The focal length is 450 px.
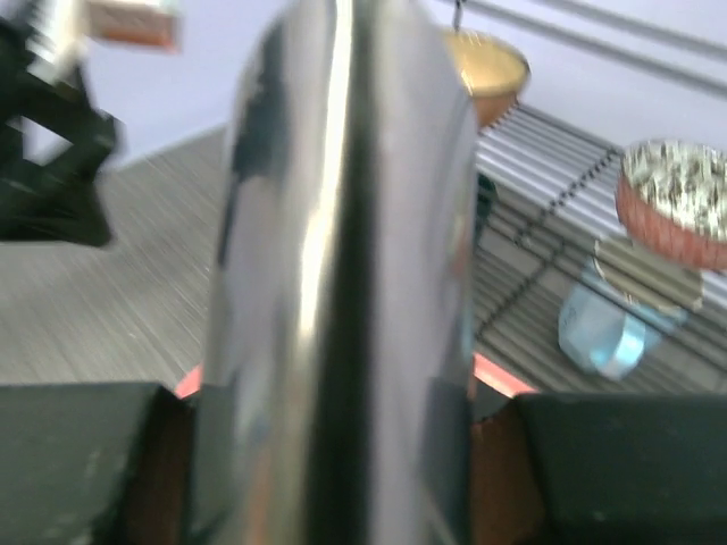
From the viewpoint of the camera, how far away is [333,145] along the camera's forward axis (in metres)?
0.07

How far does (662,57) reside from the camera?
1.443 ft

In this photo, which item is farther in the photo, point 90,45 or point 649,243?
point 90,45

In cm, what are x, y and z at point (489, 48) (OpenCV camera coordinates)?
(11.7, -21.1, 41.6)

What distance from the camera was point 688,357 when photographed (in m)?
0.43

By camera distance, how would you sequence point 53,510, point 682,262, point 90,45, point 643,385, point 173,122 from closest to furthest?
1. point 53,510
2. point 682,262
3. point 643,385
4. point 90,45
5. point 173,122

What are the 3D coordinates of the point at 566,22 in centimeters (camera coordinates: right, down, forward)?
(22.2, -27.6, 48.6)

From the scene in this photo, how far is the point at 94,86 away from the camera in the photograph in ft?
1.92

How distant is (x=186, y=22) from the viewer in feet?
2.04

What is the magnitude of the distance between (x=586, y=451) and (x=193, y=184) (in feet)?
2.02

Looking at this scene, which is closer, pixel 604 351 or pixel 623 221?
pixel 623 221

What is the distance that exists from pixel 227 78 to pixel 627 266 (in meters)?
0.65

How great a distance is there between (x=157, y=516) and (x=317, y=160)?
0.158 feet

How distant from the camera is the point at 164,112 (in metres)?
0.68

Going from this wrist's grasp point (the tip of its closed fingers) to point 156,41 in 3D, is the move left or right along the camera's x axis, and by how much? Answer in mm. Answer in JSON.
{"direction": "left", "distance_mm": 101}

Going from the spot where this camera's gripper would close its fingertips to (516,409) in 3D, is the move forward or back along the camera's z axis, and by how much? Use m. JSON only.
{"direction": "back", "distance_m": 0.116}

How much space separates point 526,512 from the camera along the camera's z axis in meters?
0.03

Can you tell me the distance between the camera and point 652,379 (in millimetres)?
413

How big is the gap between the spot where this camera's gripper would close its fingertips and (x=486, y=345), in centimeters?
31.2

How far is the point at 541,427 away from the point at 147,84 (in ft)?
2.42

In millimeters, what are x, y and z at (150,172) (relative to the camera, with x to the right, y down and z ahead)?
(-290, -135, 596)

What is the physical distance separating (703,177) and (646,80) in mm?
183

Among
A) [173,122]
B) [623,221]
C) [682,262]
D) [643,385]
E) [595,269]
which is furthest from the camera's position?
[173,122]

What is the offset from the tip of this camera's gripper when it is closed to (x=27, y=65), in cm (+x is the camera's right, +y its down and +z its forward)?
(-15.7, -11.6, 5.9)

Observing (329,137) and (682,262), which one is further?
(682,262)

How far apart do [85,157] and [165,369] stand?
0.786 feet

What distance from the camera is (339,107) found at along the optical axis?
0.07m
